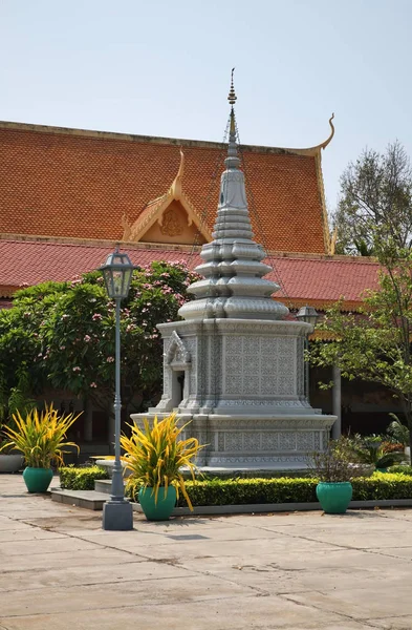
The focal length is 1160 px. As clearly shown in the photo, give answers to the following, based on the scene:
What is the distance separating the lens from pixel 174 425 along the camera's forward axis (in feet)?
48.5

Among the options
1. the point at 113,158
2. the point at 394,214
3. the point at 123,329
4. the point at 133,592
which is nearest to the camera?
the point at 133,592

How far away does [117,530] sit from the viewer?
520 inches

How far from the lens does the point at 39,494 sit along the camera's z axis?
18328 millimetres

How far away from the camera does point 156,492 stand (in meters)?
13.9

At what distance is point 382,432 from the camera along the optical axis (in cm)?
3375

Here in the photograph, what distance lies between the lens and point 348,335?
803 inches

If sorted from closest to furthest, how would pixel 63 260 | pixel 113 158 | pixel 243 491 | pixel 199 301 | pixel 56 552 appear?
1. pixel 56 552
2. pixel 243 491
3. pixel 199 301
4. pixel 63 260
5. pixel 113 158

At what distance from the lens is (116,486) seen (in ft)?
44.1

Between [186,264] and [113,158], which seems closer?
[186,264]

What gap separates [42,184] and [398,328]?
1773 cm

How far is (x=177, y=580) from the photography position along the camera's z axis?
32.3 ft

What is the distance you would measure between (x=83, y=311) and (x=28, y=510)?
8.72 meters

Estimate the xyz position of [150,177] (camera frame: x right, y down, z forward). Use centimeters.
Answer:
(-177, -436, 3709)

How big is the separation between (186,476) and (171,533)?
10.7ft

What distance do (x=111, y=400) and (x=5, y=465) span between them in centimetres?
298

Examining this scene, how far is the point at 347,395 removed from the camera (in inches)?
1320

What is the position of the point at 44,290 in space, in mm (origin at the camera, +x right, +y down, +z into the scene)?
(-3607, -550, 26016)

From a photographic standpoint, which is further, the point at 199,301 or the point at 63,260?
the point at 63,260

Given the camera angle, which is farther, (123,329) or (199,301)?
(123,329)

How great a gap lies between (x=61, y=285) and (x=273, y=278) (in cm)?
661

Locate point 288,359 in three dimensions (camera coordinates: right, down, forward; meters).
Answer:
(1.26, 0.68, 17.75)

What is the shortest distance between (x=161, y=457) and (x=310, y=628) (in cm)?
621
